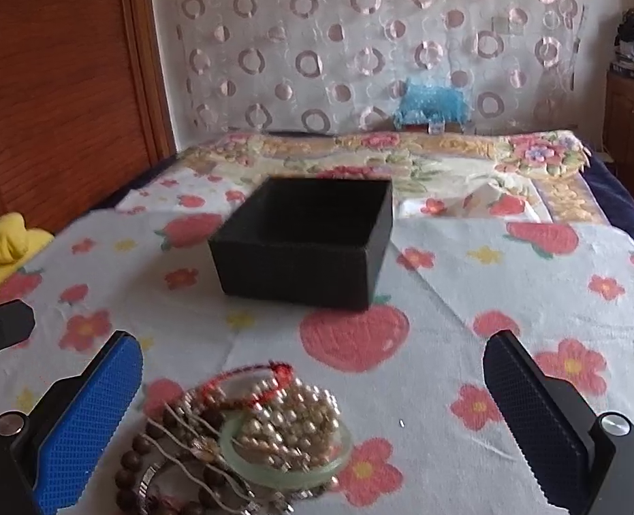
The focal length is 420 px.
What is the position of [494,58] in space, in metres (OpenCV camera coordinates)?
(0.897, -0.978, 1.793)

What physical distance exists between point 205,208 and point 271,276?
32.92 inches

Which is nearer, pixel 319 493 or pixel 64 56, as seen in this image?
pixel 319 493

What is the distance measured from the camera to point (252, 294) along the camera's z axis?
34.5cm

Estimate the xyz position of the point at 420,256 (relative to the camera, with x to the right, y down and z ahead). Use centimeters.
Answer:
(9.4, 0.0, 37.7)

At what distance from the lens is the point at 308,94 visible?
211.9cm

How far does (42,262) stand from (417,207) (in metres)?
0.845

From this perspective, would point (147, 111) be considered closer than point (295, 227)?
No

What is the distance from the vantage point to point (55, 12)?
851 millimetres

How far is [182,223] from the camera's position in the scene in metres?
0.482

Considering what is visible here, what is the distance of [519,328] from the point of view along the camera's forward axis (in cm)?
28.3

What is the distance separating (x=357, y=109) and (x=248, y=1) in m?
0.836

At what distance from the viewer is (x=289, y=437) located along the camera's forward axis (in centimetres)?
21.9

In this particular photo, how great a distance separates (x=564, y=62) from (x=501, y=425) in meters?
2.135

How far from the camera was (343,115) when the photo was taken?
2148mm

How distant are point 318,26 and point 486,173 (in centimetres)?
127.7

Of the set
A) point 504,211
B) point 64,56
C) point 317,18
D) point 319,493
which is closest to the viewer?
point 319,493

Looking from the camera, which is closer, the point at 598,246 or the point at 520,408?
the point at 520,408

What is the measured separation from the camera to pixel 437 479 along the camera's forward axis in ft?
0.649

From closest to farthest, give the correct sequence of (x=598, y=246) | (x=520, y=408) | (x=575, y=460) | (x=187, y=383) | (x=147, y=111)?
(x=575, y=460), (x=520, y=408), (x=187, y=383), (x=598, y=246), (x=147, y=111)

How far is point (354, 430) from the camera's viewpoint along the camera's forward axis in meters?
0.233

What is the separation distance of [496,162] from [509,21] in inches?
39.66

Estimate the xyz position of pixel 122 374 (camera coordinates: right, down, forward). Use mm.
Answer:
(-50, 31, 98)
